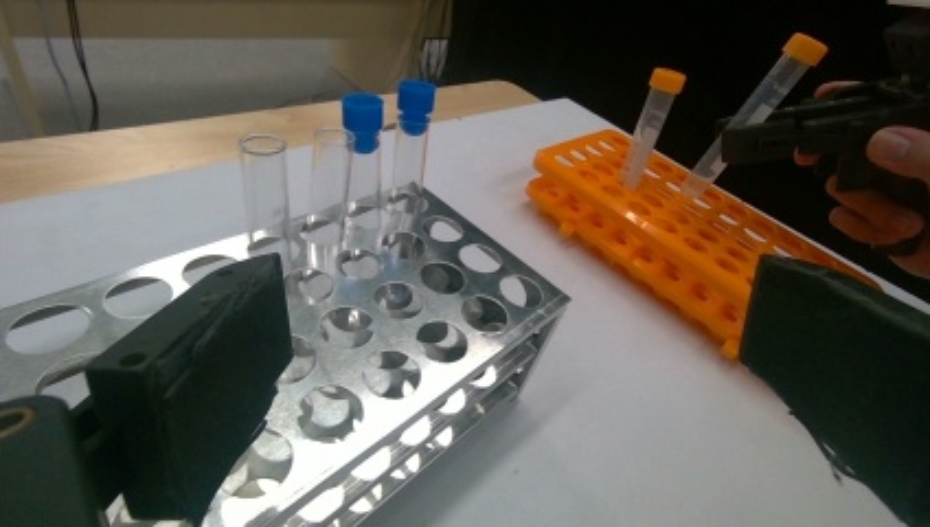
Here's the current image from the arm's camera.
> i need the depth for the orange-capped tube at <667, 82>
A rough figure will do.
~0.31 meters.
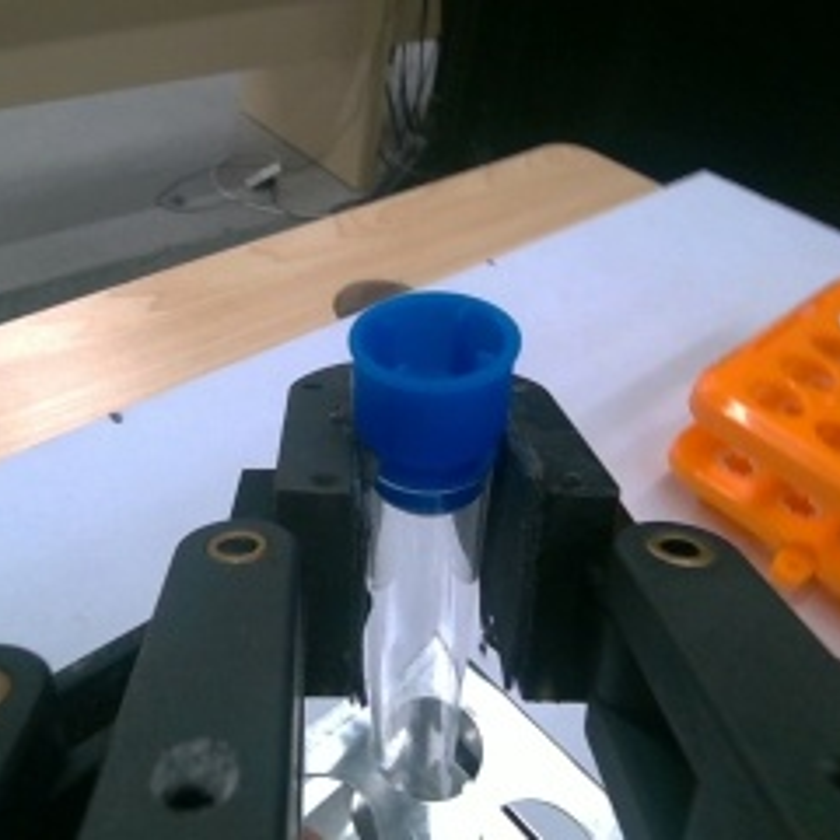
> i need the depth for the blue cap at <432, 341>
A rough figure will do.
~0.09 meters.
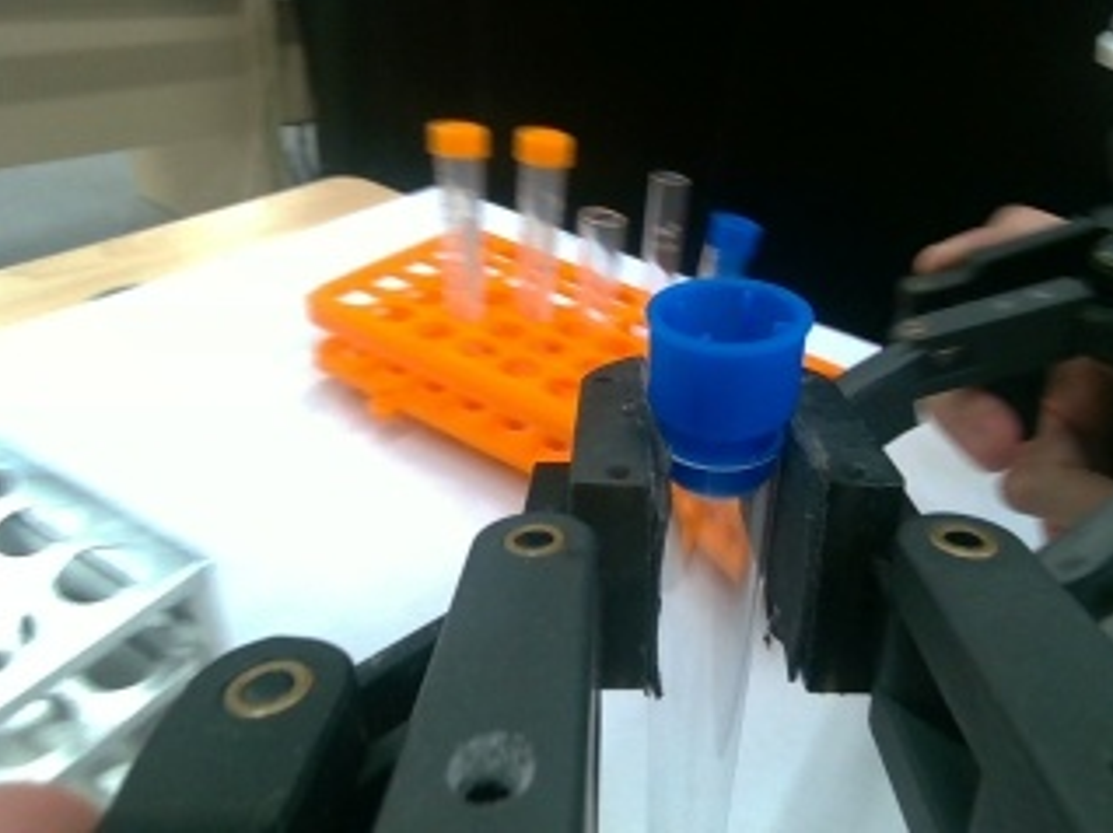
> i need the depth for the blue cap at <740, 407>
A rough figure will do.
~0.09 meters.
